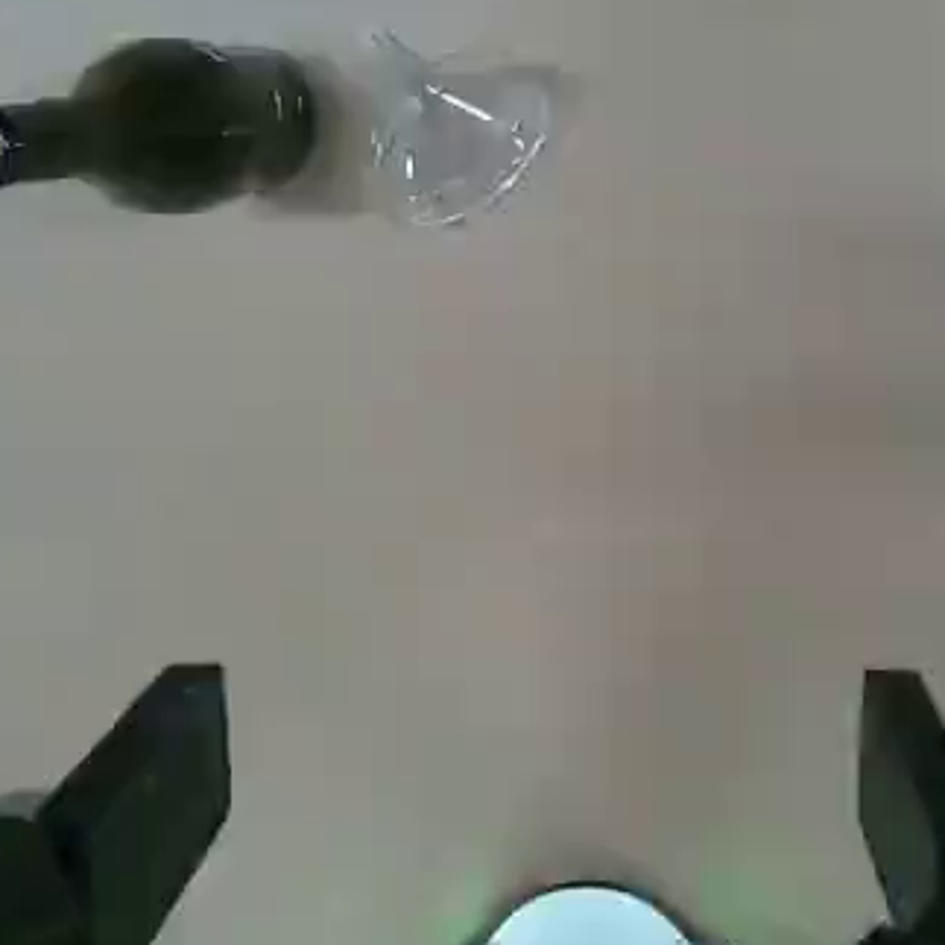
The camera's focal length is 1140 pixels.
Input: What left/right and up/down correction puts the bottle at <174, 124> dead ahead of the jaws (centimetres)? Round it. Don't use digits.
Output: left by nineteen centimetres; up by nine centimetres
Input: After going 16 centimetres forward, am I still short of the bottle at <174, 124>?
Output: yes
